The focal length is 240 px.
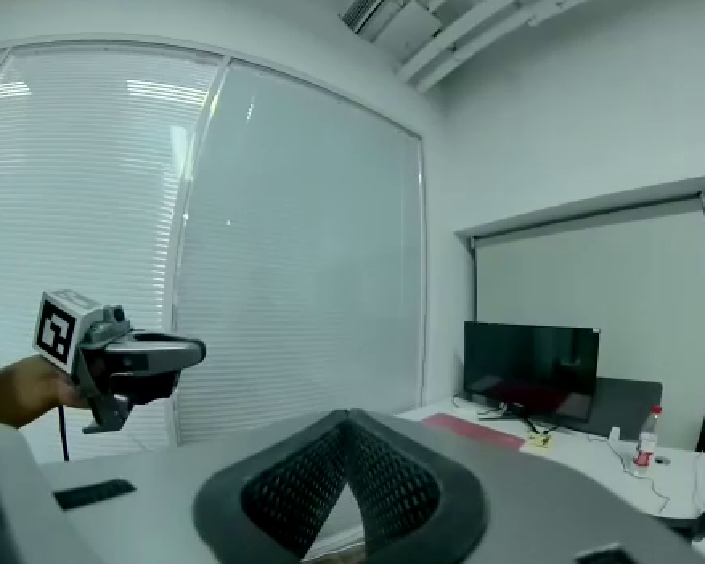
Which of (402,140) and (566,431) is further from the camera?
(402,140)

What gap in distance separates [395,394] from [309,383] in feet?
1.56

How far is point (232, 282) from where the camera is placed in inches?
31.69

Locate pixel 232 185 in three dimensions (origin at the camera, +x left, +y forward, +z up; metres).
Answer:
(0.447, 0.829, 0.363)

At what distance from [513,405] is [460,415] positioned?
0.866 ft

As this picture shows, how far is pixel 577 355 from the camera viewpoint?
678 millimetres

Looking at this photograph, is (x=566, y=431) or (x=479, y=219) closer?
(x=566, y=431)

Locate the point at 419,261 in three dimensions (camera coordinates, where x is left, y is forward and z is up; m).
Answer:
(-0.368, 1.300, 0.116)

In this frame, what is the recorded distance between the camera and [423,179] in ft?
4.52

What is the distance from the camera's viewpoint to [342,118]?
1122mm

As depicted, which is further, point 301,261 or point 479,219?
point 479,219

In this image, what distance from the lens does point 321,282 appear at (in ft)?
3.25

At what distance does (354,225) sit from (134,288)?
0.89m

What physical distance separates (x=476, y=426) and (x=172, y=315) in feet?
4.18

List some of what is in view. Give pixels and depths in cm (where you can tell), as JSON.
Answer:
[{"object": "mat", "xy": [474, 431], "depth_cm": 85.8}, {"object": "bottle", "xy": [643, 437]}]

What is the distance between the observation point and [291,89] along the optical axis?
985 millimetres

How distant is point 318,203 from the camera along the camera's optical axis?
3.324 feet

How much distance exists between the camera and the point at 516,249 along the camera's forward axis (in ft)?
4.07
